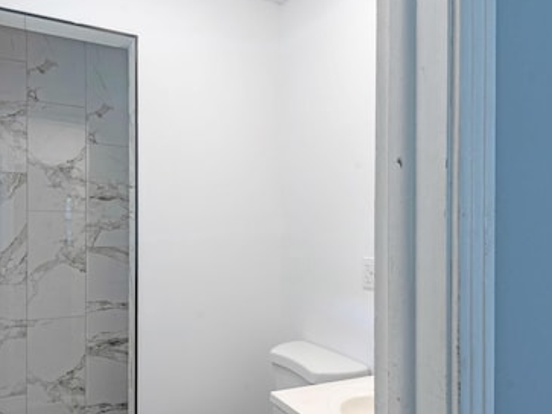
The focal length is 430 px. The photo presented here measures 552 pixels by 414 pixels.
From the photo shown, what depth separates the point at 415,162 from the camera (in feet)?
1.78

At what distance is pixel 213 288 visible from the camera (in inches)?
77.0

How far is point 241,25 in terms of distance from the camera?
7.00 ft

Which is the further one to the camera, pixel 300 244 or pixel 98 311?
pixel 98 311

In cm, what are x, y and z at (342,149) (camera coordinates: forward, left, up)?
(178, -26, 22)

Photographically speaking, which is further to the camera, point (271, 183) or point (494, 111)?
point (271, 183)

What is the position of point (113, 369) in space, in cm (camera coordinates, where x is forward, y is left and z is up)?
(240, 96, -96)

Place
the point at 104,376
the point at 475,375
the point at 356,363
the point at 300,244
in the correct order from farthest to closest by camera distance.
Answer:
the point at 104,376, the point at 300,244, the point at 356,363, the point at 475,375

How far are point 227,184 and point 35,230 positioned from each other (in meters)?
1.13

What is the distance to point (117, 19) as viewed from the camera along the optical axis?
1831 millimetres

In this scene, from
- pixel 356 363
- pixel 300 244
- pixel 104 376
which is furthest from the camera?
pixel 104 376

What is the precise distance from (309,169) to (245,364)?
961 mm

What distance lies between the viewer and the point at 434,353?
0.50m

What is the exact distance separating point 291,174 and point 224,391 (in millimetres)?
1071

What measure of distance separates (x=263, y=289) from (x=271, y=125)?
81 centimetres

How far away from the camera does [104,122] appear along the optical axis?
98.2 inches

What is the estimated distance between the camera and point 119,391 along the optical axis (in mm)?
2398

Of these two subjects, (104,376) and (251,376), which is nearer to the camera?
(251,376)

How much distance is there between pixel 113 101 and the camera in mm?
2522

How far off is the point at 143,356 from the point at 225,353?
1.28 ft

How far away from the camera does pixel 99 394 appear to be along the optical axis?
7.67ft

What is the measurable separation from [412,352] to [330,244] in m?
1.29

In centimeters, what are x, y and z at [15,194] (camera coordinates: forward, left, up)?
(223, 139, 7)
